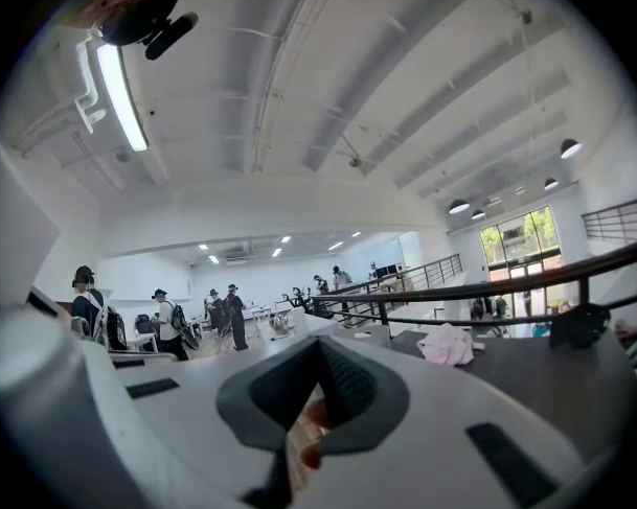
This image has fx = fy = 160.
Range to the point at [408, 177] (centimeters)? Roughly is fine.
410 cm
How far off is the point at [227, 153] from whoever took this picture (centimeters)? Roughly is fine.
209 cm
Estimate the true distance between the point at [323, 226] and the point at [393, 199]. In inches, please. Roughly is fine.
107 in
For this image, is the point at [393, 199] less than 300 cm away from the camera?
no
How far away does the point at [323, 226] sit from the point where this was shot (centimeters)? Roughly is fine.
296 cm
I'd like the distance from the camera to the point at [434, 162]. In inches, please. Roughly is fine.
131 in
